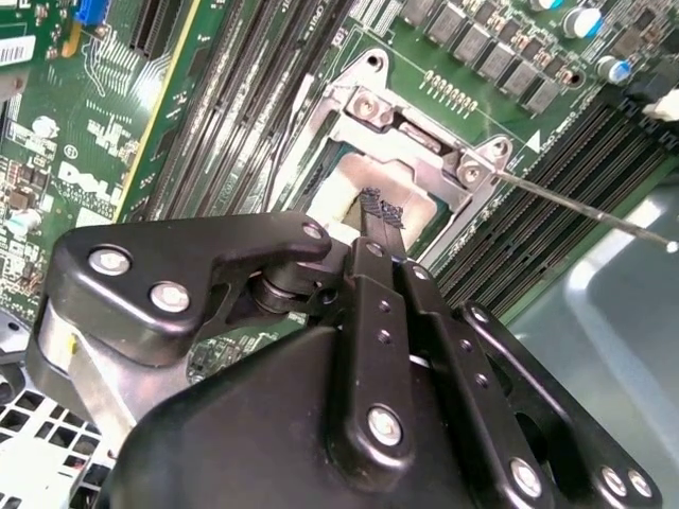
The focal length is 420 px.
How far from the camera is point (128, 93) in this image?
0.490 feet

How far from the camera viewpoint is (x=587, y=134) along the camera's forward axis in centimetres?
15.1

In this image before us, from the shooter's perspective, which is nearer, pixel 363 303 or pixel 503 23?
pixel 363 303

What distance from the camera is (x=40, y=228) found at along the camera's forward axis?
0.180m

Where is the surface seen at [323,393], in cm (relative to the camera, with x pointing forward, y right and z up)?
(7.2, -0.3, -2.4)

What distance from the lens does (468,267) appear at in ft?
0.596

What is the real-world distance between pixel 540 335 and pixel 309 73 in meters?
0.144

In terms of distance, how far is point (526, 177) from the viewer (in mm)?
162

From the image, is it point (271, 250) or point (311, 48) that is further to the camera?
point (311, 48)

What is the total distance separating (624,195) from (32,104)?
22.5cm

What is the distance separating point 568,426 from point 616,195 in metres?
0.110

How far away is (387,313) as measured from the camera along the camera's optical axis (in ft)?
0.300

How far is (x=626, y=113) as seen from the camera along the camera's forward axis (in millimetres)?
135

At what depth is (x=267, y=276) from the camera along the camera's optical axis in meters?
0.107

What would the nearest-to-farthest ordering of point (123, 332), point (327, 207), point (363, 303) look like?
point (123, 332) → point (363, 303) → point (327, 207)

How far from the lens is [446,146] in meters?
0.154

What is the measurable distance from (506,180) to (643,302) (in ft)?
0.221

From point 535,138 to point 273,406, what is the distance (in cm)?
13.8

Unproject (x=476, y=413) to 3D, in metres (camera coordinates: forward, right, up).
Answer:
(0.074, 0.025, -0.028)

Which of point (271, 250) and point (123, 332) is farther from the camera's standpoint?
point (271, 250)

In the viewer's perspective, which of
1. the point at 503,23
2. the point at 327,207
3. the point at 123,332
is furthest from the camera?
the point at 327,207

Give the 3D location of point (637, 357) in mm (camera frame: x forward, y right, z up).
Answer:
(143, 103, -36)

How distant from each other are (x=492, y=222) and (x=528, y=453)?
11.6 centimetres
